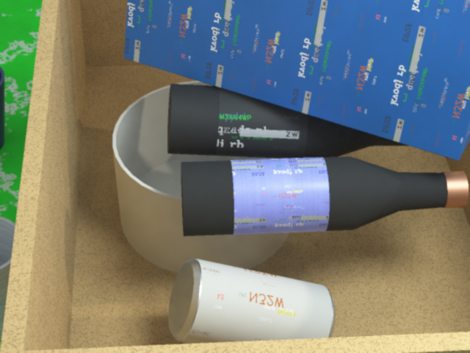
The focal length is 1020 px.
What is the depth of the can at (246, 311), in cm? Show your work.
Real size ≈ 13.4 cm
Endpoints: (170, 296), (334, 329)
Size in pixels = √((334 − 170)² + (329 − 296)²) = 167 px
Distance = focal length × real size ÷ size in pixels = 1020 × 13.4 ÷ 167 = 81.8 cm
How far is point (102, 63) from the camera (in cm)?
115.4
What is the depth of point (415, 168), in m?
1.040
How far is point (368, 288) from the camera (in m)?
0.917
